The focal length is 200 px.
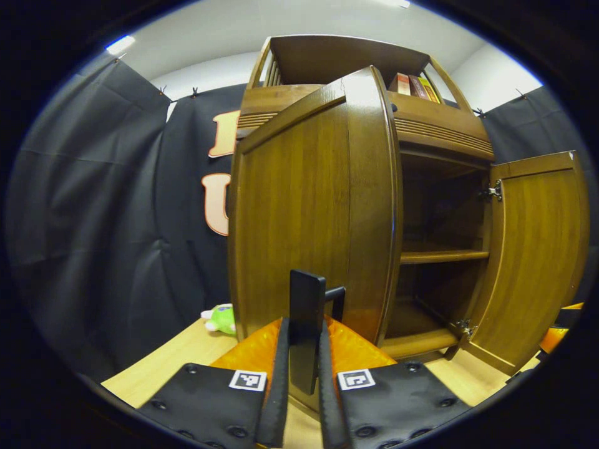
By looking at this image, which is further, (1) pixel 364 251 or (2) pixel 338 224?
(2) pixel 338 224

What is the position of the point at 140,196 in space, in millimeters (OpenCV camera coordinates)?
(-767, -159, 728)

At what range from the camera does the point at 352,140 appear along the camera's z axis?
0.15 m

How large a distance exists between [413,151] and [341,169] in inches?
10.47

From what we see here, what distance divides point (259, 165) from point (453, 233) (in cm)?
57.2

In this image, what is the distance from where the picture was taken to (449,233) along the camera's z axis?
492mm

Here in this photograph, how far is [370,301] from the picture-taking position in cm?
13.0

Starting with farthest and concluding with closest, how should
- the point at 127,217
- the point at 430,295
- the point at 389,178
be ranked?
1. the point at 127,217
2. the point at 430,295
3. the point at 389,178

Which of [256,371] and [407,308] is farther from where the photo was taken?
[407,308]

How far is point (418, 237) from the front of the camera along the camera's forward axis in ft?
2.14

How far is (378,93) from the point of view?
0.12 m

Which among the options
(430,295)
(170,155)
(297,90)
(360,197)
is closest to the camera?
(360,197)

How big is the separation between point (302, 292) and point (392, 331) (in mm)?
530

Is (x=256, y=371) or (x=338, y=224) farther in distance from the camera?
(x=338, y=224)

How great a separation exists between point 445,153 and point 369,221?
0.35 meters

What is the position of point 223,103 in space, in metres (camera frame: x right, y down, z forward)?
(-0.430, -0.786, 0.879)

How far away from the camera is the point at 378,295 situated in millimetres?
127

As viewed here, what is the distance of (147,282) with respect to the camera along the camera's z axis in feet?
2.35

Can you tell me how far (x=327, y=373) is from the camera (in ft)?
0.21

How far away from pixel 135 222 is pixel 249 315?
0.81 metres

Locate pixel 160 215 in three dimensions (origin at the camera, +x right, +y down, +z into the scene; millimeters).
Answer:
(-694, -54, 825)

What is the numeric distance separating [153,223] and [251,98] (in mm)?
828

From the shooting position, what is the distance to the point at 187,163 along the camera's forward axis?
2.955 feet
